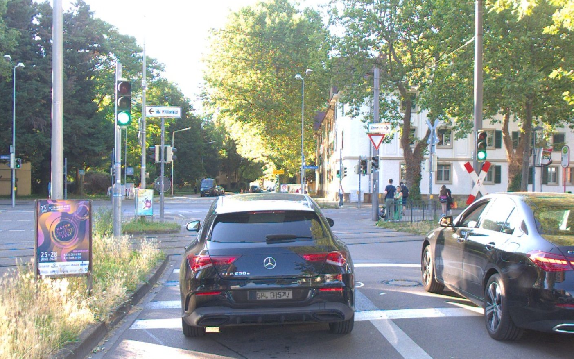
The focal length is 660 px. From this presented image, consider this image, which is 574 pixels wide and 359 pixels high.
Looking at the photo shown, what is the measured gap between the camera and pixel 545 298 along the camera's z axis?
5.81m

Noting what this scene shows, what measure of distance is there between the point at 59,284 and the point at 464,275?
15.3ft

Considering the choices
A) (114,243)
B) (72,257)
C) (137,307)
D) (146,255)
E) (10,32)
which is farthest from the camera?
(10,32)

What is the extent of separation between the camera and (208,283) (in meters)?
5.89

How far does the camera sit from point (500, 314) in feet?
22.2

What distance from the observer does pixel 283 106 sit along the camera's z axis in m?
61.4

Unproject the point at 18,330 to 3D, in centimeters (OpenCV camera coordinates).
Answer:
(-204, 109, 499)

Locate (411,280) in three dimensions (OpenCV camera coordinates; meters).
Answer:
(1.96, 1.52, 10.46)

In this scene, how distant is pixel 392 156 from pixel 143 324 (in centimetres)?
5206

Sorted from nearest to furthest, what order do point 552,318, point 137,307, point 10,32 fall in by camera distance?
point 552,318
point 137,307
point 10,32

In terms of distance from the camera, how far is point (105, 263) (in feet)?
33.0

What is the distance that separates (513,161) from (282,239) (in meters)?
46.1

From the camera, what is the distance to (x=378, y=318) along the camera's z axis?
25.2 ft

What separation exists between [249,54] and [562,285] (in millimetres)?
59774

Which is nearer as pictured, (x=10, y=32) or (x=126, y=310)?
(x=126, y=310)

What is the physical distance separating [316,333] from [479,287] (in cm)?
216

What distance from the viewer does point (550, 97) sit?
37743mm

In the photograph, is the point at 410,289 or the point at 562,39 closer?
the point at 410,289

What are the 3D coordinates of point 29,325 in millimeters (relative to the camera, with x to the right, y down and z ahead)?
(-2126, 1145, 5417)

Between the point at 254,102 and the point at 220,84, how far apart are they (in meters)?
4.12

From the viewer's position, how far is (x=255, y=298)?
585 cm

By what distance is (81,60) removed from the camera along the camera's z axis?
58615 millimetres

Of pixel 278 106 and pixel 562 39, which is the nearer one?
pixel 562 39
